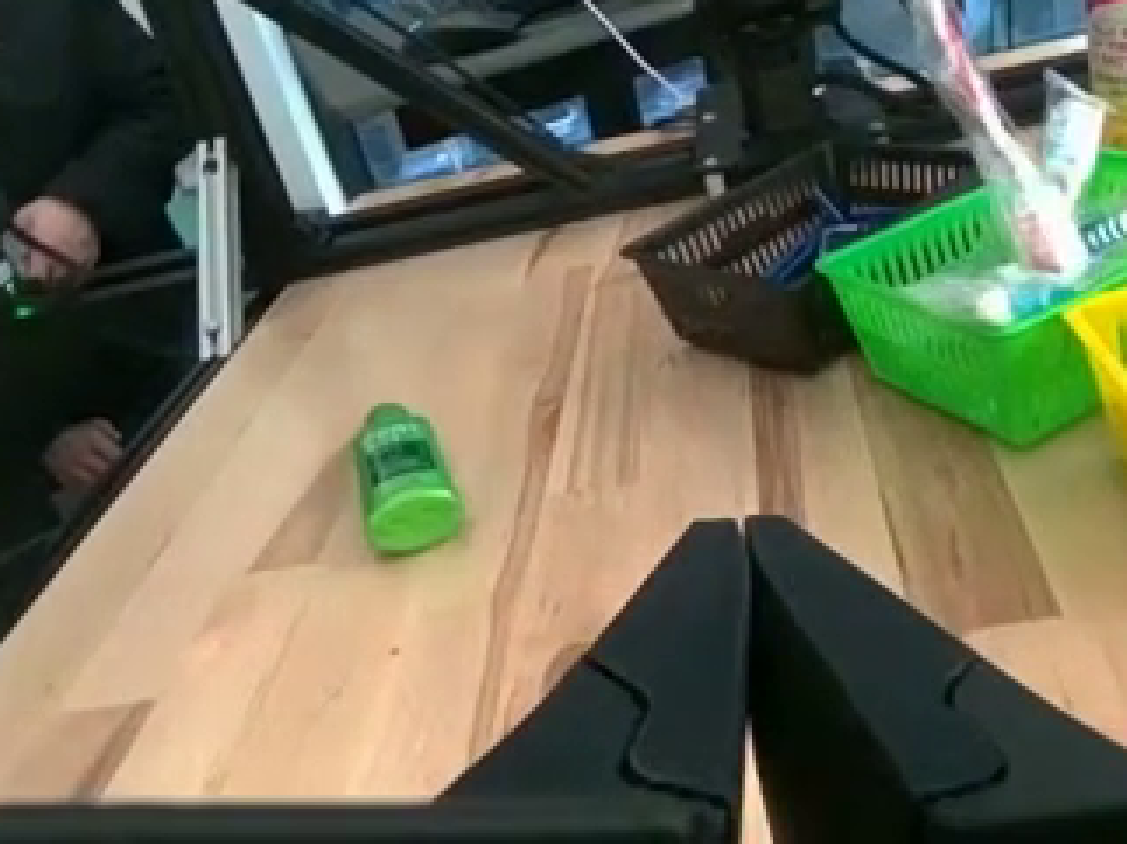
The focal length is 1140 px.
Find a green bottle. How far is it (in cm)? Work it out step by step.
Location: (411, 502)
Edges: (362, 494), (443, 461)
Size in pixels = √((443 − 362)² + (494 − 461)²) = 87 px
True size ≈ 3.5 cm
Depth = focal length × true size ÷ size in pixels = 1140 × 3.5 ÷ 87 = 45.9 cm
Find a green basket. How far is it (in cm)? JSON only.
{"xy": [1002, 376], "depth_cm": 39.7}
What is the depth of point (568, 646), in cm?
38.7
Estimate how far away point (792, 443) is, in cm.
46.6
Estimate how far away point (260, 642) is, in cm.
43.1
